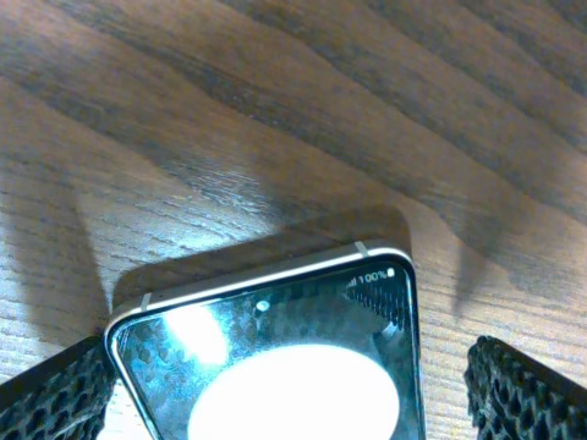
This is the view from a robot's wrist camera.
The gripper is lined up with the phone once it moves 0.2 inches left and 0.1 inches up.
